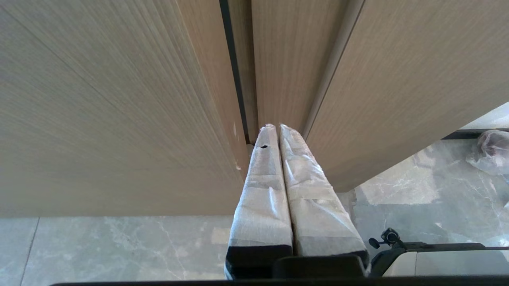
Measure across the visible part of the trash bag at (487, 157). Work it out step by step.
Real span: about 11.5 cm
Edge pixels: (487, 130), (487, 172)
Span in the image = 172 - 130 = 42 px
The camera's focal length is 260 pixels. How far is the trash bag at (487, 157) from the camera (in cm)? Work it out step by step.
Distance from the camera = focal length * real span / span in the image = 260 * 11.5 / 42 = 71.2 cm
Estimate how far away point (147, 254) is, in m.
0.657
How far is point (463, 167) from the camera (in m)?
0.709
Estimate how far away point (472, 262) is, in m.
0.430
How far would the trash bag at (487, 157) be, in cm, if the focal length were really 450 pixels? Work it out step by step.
Distance from the camera = focal length * real span / span in the image = 450 * 11.5 / 42 = 123.2 cm
